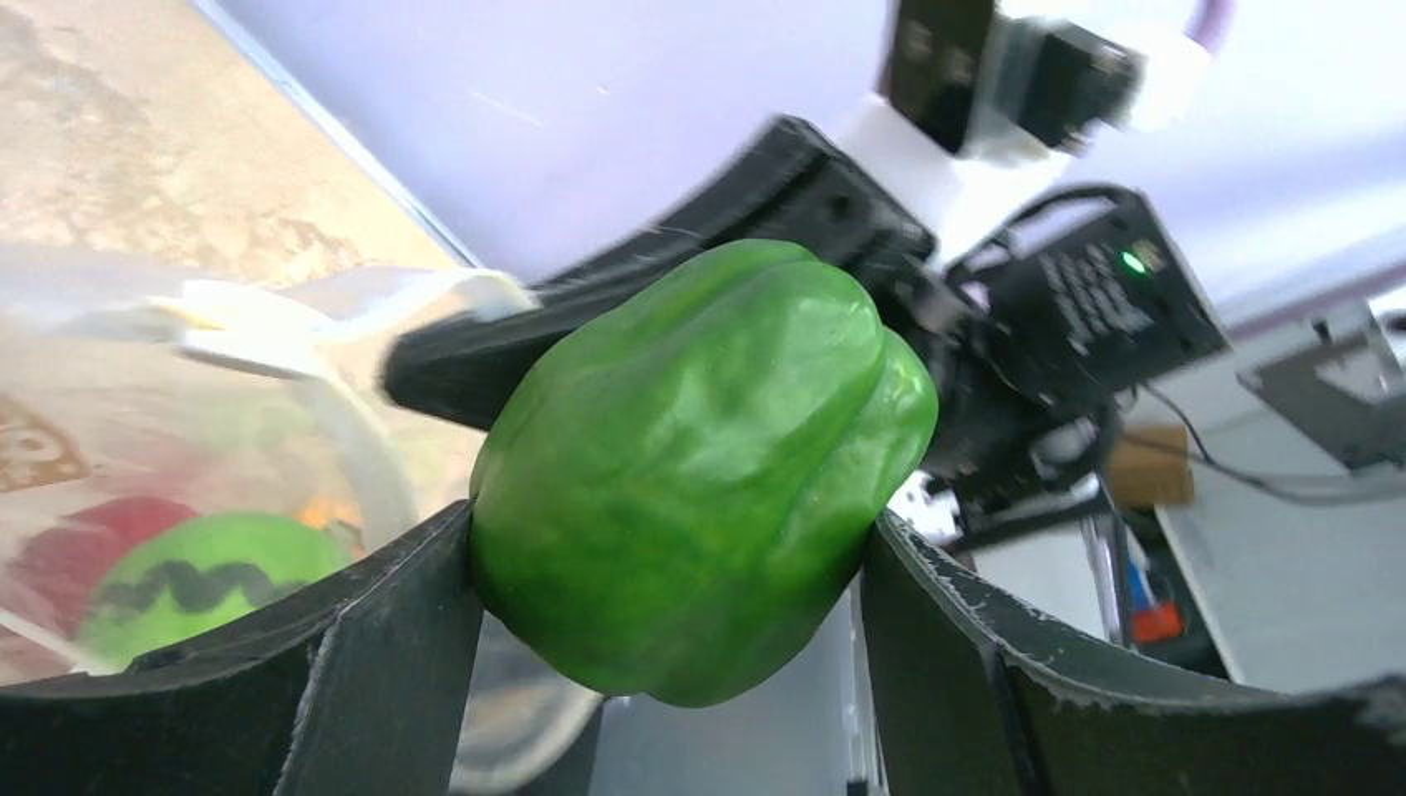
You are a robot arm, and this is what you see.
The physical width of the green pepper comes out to seventy-two millimetres.
